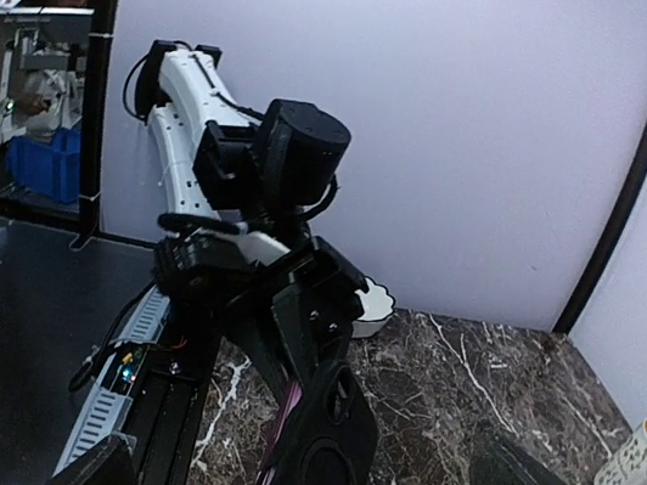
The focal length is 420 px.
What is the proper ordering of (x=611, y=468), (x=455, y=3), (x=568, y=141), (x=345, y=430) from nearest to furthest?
(x=345, y=430), (x=611, y=468), (x=455, y=3), (x=568, y=141)

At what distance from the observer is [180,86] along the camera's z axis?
429mm

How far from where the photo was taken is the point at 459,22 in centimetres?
59.5

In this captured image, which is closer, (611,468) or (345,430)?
(345,430)

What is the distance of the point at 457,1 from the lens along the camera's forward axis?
22.84 inches

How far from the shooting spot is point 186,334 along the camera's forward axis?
0.516 m

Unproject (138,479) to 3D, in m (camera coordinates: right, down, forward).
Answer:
(-0.177, 0.229, 0.328)

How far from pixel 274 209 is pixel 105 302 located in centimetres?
38.2

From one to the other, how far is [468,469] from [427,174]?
47.3cm

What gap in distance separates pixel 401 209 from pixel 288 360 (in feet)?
1.726

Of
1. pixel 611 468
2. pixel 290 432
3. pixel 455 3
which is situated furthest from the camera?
pixel 455 3

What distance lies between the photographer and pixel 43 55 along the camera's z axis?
2.034 feet

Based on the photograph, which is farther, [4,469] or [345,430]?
[4,469]

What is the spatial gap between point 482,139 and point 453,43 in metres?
0.173

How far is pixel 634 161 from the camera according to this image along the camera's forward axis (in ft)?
2.279

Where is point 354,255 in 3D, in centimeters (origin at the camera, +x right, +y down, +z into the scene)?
(5.6, 2.4, 75.5)

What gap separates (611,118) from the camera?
66.3 cm

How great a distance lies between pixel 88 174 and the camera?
2.080ft

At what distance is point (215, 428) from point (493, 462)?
1.284 ft

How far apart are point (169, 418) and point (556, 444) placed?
0.526m

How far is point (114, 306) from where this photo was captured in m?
0.537

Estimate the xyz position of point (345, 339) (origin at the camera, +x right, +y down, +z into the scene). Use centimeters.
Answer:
(1.5, 6.5, 27.3)

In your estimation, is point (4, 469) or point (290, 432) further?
point (4, 469)
